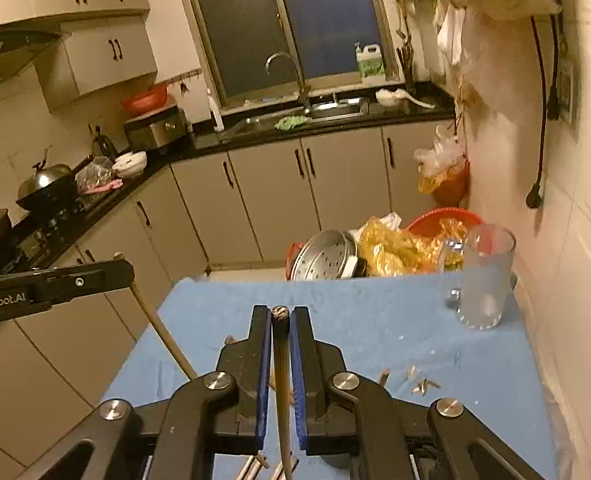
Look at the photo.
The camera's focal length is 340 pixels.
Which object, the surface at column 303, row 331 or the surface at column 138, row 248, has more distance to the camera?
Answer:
the surface at column 138, row 248
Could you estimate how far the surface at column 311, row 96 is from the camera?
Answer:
around 1.81m
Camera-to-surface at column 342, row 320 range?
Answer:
around 0.56m
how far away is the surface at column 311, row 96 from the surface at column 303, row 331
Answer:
around 1.90m
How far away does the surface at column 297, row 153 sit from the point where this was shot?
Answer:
around 1.50m
